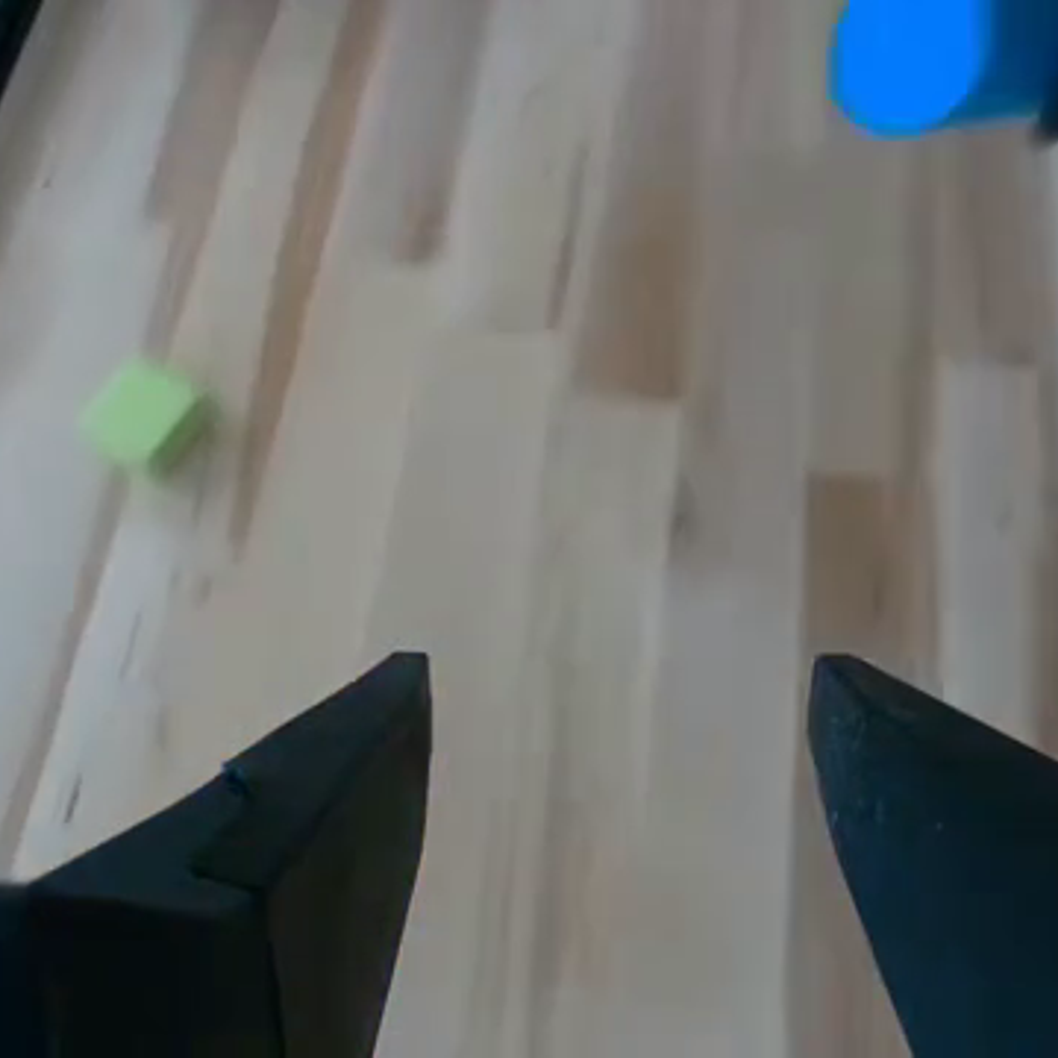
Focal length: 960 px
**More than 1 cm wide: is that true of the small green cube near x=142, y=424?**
yes

